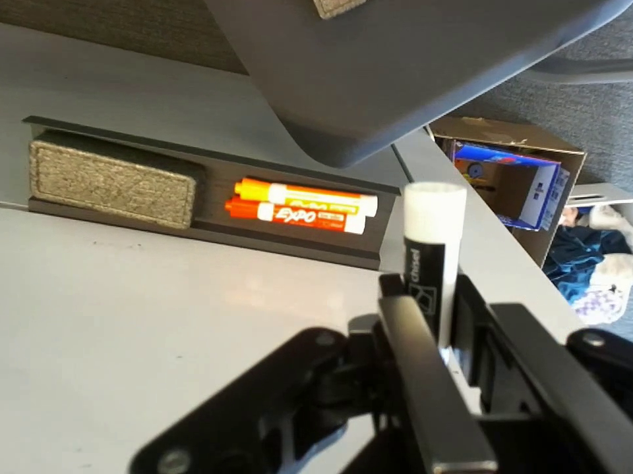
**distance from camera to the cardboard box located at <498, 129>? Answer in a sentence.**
It's about 119.9 centimetres away.

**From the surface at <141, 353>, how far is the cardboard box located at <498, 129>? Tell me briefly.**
About 111.6 centimetres, straight-line.

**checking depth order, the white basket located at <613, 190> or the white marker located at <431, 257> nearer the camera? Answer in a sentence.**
The white marker is closer.

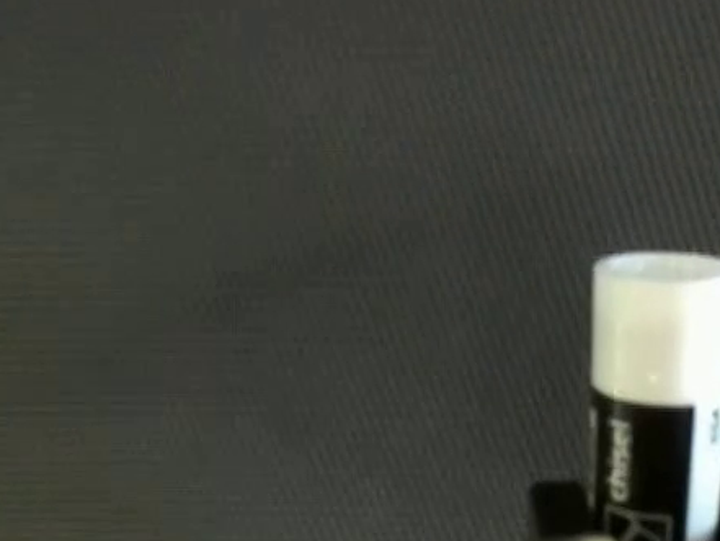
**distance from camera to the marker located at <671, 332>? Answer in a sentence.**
It's about 13.6 centimetres away.

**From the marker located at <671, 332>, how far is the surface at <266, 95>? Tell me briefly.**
About 7.7 centimetres, straight-line.

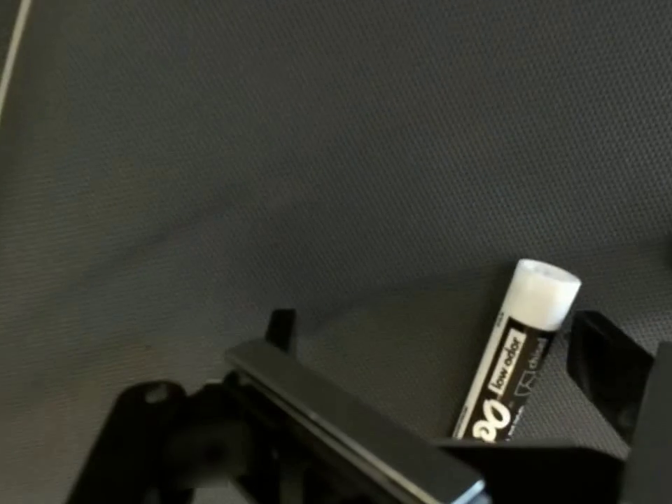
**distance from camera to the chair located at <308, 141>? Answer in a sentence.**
It's about 15.5 centimetres away.

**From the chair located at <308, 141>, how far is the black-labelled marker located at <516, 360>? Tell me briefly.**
About 9.5 centimetres, straight-line.

